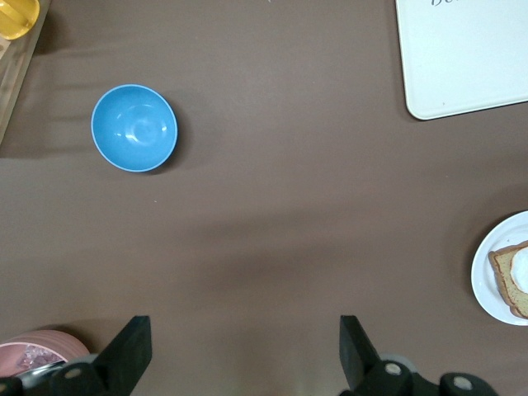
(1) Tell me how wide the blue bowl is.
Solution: 131 mm
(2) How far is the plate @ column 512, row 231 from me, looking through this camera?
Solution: 580 mm
